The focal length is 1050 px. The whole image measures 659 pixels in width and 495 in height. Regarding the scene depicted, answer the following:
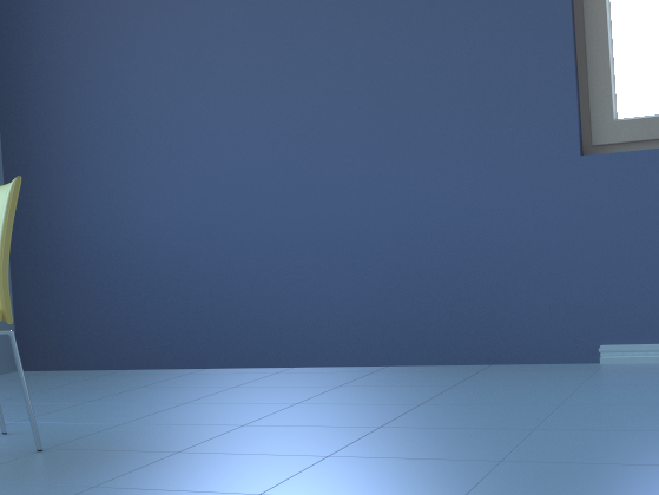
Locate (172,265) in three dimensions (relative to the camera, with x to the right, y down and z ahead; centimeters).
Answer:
(-65, 8, 427)

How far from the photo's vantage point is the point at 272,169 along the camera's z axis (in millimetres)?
4085

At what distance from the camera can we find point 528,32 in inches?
146

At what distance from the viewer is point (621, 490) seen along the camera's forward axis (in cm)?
190

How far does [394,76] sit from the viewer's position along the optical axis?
12.8 feet

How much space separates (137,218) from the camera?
4323 mm

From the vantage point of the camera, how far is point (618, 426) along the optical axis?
2504 millimetres

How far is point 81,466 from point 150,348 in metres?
1.95

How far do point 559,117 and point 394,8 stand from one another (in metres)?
0.73

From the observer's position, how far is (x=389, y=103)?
390 cm

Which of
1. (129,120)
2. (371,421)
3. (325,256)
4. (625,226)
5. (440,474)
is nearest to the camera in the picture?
(440,474)

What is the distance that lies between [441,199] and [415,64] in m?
0.50

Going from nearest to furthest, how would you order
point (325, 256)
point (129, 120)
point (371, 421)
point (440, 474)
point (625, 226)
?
point (440, 474) < point (371, 421) < point (625, 226) < point (325, 256) < point (129, 120)

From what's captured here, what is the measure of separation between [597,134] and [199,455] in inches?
76.7

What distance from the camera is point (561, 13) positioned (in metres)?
3.66

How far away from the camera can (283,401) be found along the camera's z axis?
321 centimetres

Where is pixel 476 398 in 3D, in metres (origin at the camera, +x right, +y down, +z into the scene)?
(0.42, 0.44, 3.03)

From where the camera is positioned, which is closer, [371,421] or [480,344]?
[371,421]

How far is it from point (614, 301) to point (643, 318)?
11cm

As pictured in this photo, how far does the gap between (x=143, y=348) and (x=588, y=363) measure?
5.90 feet

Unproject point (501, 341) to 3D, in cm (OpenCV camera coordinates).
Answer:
(61, 33, 377)

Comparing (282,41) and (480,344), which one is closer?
(480,344)

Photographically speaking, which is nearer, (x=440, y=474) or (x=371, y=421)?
(x=440, y=474)
